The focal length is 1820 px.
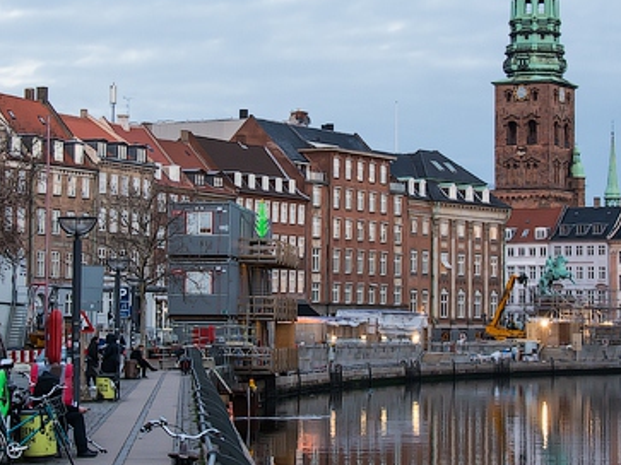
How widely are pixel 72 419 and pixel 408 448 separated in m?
27.3

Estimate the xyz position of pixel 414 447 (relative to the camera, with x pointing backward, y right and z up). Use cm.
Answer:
(-5382, 306, -631)

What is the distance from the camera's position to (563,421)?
228ft

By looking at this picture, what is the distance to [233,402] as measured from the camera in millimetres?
74131

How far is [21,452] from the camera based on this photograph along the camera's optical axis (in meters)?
26.0

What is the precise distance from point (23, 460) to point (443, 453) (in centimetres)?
2535

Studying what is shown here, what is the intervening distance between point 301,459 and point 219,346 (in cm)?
3146

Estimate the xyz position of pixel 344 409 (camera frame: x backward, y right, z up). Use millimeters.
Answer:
(-76292, 1419, -7392)

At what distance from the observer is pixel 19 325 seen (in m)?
62.8

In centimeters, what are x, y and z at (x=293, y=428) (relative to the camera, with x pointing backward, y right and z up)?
(-6282, -60, -674)

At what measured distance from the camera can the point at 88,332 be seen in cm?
5650

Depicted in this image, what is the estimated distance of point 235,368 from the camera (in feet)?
253

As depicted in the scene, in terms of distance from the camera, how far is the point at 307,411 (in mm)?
75115

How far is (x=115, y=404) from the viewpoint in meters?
44.7

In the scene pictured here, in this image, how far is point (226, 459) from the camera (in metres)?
16.2
